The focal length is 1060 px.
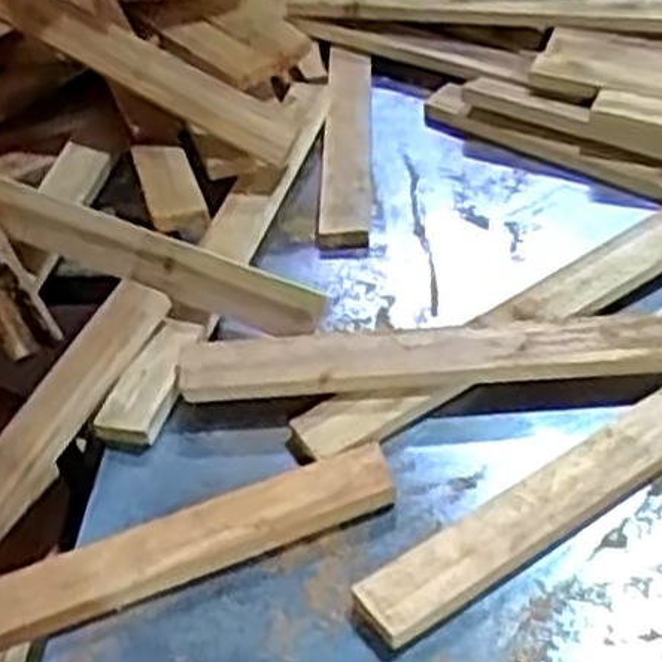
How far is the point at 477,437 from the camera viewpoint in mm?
849

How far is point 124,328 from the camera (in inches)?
35.71

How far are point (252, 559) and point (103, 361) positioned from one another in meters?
0.231

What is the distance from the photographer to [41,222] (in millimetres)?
970

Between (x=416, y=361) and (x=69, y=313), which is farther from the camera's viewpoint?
(x=69, y=313)

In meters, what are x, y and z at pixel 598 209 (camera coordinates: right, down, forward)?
(0.258, -0.117, 1.016)

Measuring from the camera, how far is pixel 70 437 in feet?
3.009

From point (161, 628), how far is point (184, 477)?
0.439 feet

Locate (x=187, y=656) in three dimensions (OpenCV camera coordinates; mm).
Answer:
(-99, 224, 736)

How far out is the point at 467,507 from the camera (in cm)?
80.7

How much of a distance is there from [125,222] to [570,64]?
1.679 ft

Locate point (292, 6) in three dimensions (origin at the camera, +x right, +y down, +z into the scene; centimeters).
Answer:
(-4.5, -38.8, 126.7)

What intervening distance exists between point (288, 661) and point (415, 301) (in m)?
0.362

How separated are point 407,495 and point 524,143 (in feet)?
1.503

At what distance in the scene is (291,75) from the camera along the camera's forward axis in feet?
3.858

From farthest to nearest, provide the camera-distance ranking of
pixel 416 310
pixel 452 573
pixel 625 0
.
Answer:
pixel 625 0 > pixel 416 310 > pixel 452 573

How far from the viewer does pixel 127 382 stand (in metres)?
0.876

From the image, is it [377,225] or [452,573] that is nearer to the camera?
[452,573]

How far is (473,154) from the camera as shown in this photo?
3.638ft

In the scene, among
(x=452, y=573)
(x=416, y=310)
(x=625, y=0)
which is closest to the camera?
(x=452, y=573)

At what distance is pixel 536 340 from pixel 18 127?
1.968 feet

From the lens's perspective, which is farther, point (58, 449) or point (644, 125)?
point (644, 125)

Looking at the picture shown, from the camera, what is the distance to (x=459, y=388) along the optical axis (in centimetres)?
84.9
